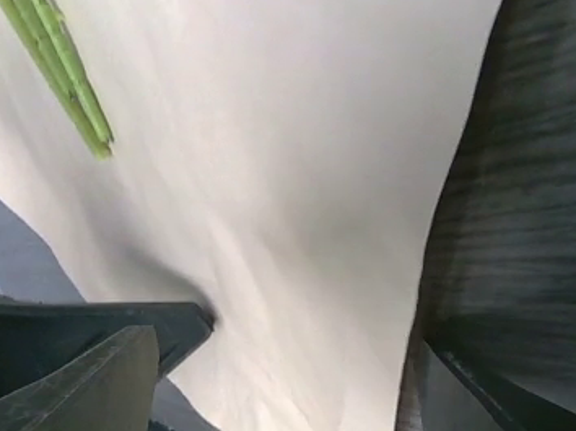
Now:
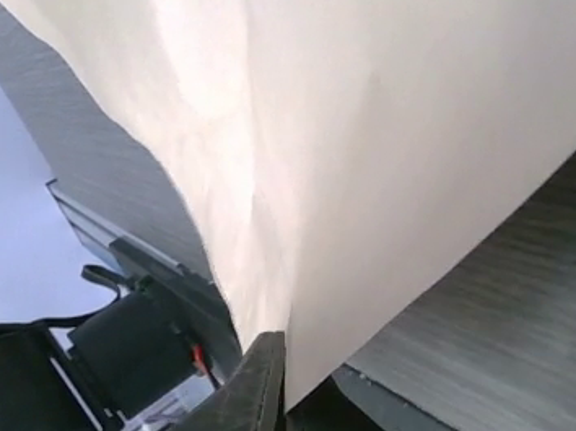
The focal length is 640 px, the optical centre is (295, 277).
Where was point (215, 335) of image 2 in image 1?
out of view
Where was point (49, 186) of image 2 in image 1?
hidden
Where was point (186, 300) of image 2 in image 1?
out of view
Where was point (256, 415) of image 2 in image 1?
on the gripper
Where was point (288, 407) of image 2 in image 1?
on the gripper
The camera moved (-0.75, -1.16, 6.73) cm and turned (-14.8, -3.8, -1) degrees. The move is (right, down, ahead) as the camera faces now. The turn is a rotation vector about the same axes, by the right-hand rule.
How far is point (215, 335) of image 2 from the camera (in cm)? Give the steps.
In image 1: out of view, so can't triangulate
Depth ≈ 34.7 cm
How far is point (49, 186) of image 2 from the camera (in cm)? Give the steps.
In image 1: hidden, so can't triangulate
Depth ≈ 60.9 cm
